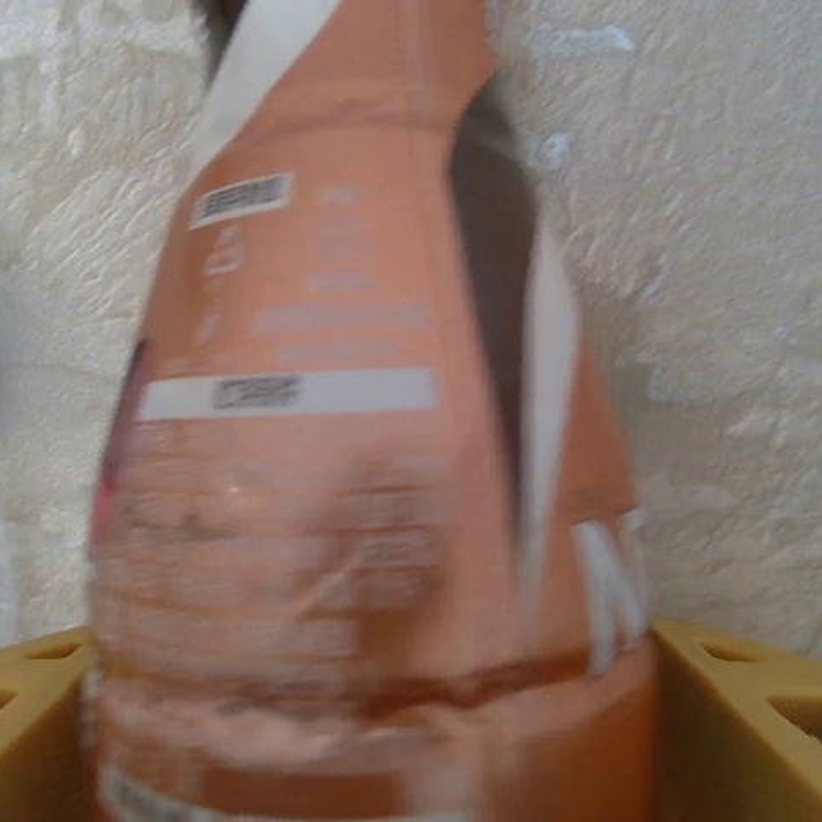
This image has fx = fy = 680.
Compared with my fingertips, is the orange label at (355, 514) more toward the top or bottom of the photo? top
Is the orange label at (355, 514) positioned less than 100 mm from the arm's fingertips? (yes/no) yes
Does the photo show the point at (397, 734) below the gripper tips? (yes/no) yes
